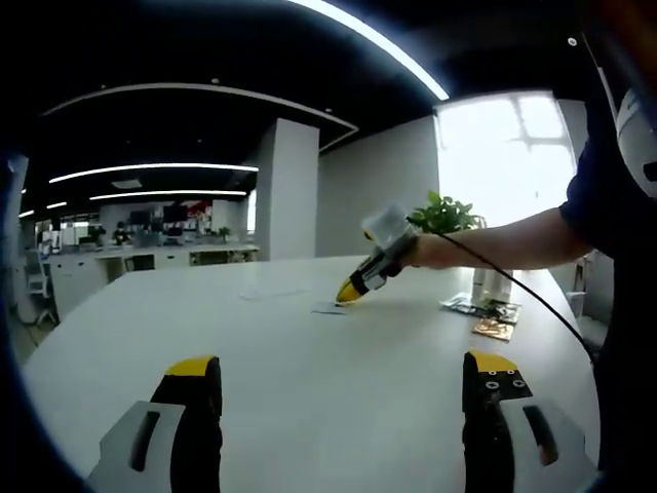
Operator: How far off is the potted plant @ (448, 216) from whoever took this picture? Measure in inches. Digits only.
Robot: 35.7
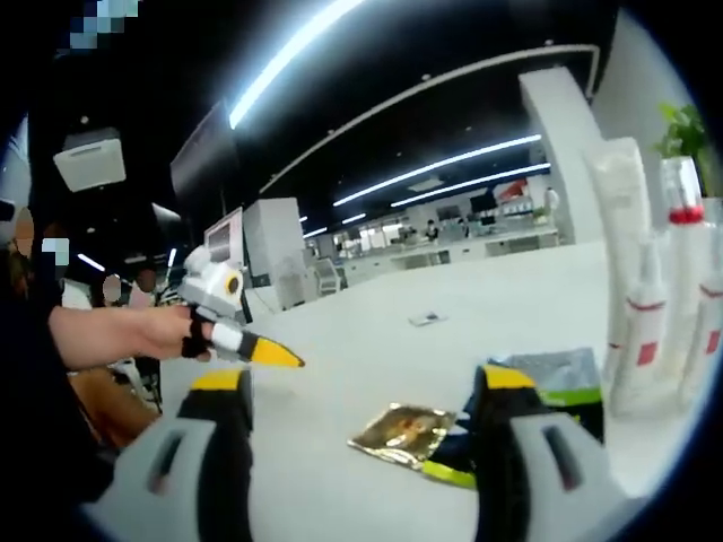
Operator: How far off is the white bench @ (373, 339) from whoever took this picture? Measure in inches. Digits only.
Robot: 15.1
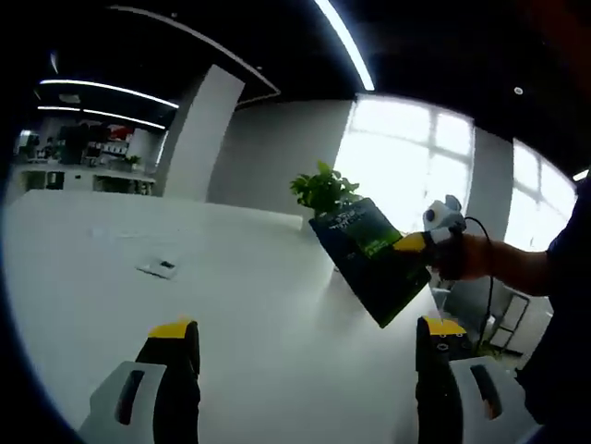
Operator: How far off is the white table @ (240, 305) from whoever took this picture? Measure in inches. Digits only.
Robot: 9.1
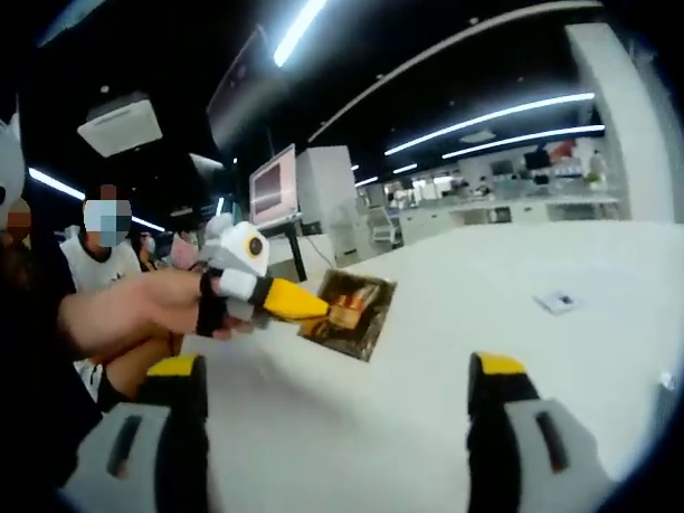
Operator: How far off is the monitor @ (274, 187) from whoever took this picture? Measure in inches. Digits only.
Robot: 31.7
